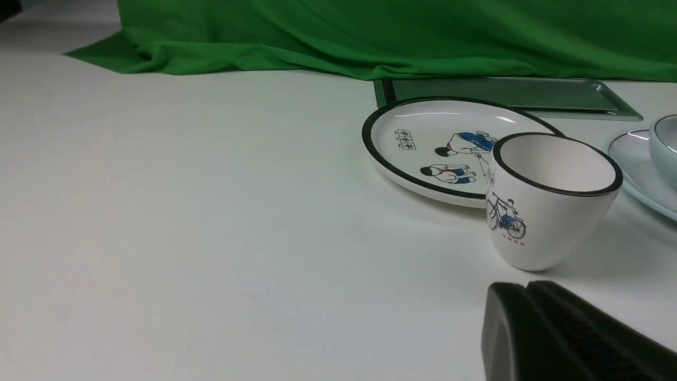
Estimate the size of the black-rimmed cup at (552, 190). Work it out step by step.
Physical span ≈ 9.2 cm
Edge pixels: (538, 270), (563, 136)
Apparent span = √((563 − 538)² + (270 − 136)²) = 136 px
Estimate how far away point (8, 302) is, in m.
0.287
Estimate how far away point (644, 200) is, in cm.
37.2
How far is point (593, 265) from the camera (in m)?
0.334
